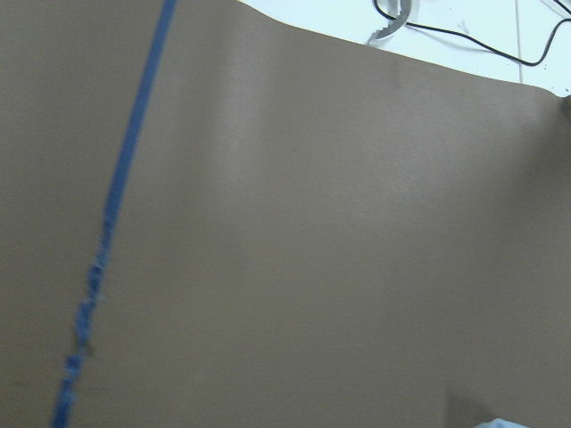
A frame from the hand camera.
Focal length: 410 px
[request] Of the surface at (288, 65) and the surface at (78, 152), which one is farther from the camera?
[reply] surface at (288, 65)
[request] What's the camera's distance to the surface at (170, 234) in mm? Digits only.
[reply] 289
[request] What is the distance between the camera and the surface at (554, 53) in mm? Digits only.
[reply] 556
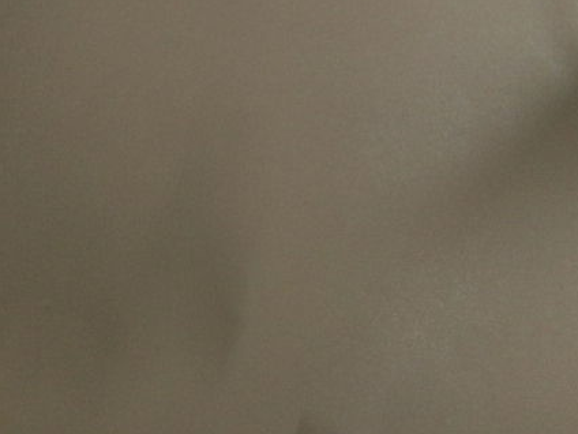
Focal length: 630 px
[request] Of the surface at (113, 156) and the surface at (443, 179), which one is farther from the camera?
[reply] surface at (443, 179)
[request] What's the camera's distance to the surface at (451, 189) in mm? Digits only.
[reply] 295
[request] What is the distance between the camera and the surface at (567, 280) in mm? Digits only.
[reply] 297
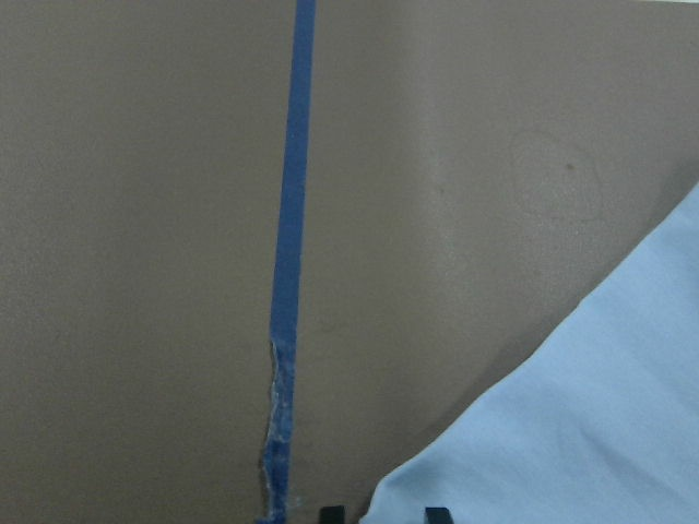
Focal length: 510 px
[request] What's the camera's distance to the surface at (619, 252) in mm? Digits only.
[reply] 206
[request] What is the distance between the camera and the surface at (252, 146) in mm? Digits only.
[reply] 224
